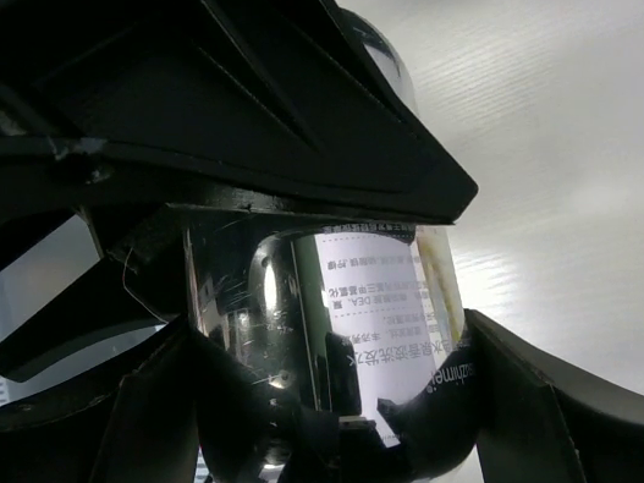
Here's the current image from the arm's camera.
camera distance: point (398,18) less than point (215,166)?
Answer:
no
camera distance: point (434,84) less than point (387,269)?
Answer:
no
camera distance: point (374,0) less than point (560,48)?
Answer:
no
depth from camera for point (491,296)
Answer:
0.309 metres
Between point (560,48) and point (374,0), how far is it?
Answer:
0.134 metres
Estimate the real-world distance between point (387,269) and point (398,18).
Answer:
0.283 metres
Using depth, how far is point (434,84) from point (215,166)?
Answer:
0.272 metres
